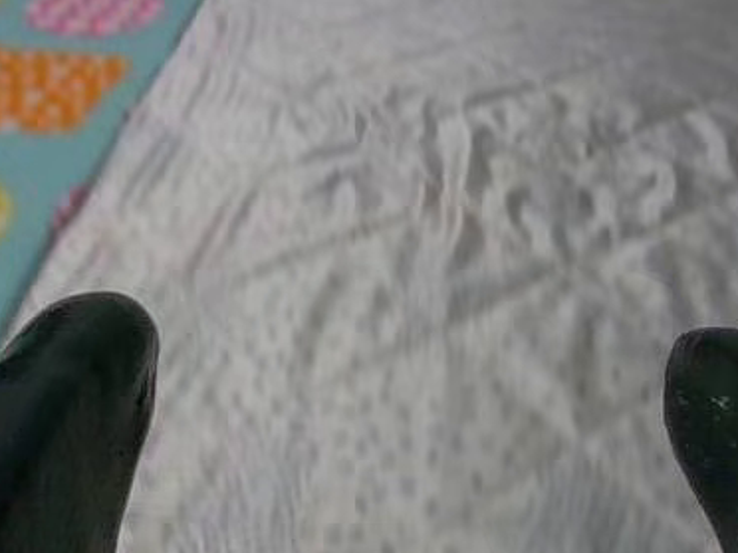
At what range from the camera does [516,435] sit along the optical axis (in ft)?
1.278

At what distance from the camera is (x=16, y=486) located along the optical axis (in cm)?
6.2

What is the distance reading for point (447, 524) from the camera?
1.141 feet

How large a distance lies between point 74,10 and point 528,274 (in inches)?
19.97

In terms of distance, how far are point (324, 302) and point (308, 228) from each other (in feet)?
0.231

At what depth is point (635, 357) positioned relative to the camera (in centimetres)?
43.8

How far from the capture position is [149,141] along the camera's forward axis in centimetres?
57.9

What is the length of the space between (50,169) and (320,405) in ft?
0.899

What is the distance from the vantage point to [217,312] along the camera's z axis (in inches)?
17.47

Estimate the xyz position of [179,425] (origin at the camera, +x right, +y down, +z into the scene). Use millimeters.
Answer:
(-91, 71, 380)

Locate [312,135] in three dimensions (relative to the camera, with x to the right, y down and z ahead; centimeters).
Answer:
(-4.2, -10.4, 59.9)

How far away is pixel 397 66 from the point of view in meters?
0.701

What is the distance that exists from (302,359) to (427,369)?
0.215ft

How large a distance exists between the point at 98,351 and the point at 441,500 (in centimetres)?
29.4

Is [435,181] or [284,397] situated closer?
[284,397]

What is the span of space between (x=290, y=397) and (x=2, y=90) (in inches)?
15.27

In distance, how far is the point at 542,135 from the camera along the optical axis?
2.040ft

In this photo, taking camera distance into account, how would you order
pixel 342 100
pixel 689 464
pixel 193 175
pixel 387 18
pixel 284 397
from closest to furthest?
1. pixel 689 464
2. pixel 284 397
3. pixel 193 175
4. pixel 342 100
5. pixel 387 18

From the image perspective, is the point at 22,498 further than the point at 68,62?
No

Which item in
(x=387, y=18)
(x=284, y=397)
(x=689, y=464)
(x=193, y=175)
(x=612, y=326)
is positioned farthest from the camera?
(x=387, y=18)

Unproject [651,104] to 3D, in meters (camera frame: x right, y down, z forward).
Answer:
(0.236, -0.144, 0.676)

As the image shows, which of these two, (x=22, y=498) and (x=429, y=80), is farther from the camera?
(x=429, y=80)

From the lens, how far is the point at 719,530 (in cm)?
9.0
